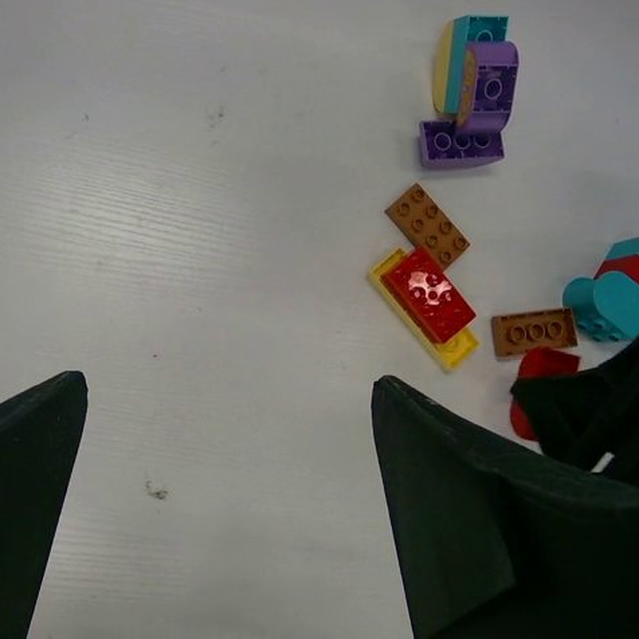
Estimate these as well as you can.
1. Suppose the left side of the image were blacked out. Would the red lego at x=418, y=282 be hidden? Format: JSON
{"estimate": "no"}
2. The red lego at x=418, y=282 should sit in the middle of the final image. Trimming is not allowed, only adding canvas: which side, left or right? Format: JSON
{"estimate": "right"}
